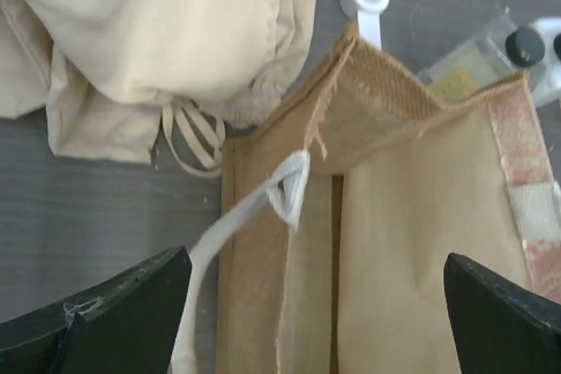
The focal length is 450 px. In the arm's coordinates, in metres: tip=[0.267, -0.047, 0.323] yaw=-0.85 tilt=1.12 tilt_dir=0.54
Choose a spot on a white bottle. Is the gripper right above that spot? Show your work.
White bottle: pixel (559, 75)
Where the gripper would land: (203, 281)
Error right in the picture ~ 0.302 m
Error up in the picture ~ 0.198 m
Picture right, in the arm's axes = (cos(yaw), sin(yaw)) = (cos(-0.85), sin(-0.85)) = (0.660, -0.751)
Picture up, in the arm's axes = (-sin(yaw), cos(yaw)) = (0.751, 0.660)
Move = error right * picture right + error up * picture up = 0.302 * (0.660, -0.751) + 0.198 * (0.751, 0.660) = (0.348, -0.096) m
Target = tip + move = (0.267, -0.047) + (0.348, -0.096) = (0.615, -0.143) m
Distance to move = sqrt(0.348**2 + (-0.096)**2) = 0.361 m
Lined up (within 0.02 m)? 0.361 >= 0.02, so no
